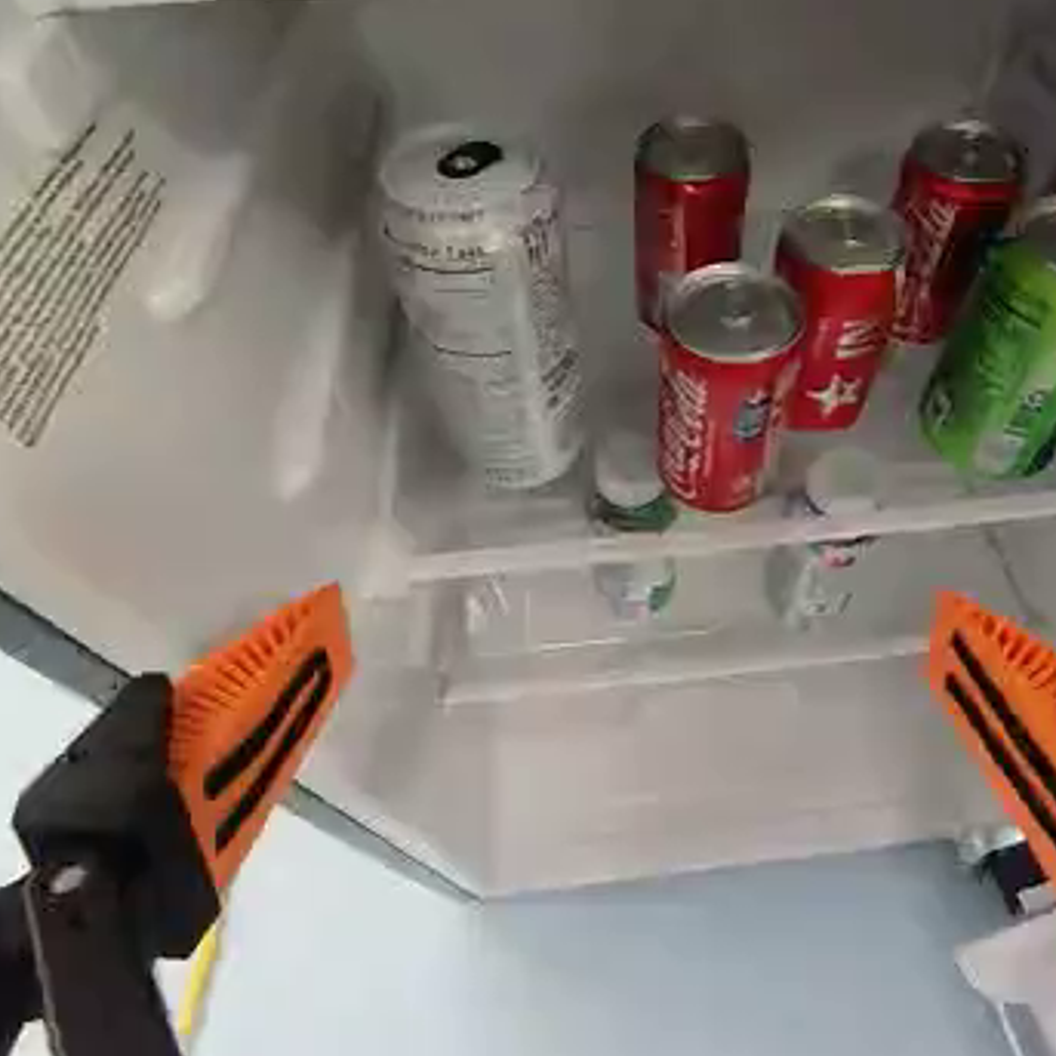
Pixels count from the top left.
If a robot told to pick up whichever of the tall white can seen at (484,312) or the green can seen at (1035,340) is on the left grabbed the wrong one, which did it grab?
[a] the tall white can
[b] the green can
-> [b] the green can
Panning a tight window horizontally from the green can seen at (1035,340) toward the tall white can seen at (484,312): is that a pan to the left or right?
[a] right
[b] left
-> [b] left
